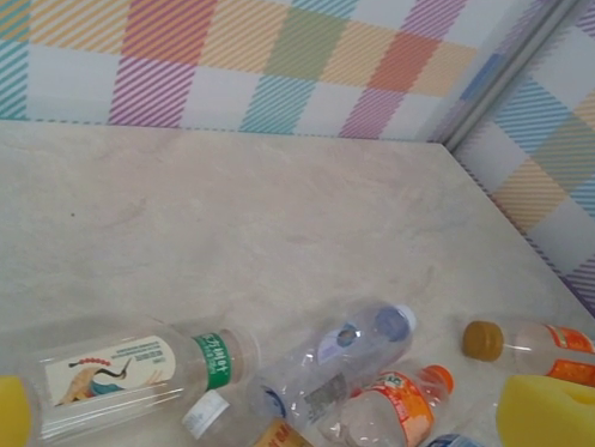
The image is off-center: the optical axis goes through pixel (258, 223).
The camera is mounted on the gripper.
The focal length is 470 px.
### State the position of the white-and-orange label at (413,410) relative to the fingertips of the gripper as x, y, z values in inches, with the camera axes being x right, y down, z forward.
4.6, 4.2, 10.3

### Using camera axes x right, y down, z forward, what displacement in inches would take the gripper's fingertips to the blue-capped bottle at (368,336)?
3.9, 2.7, 13.4

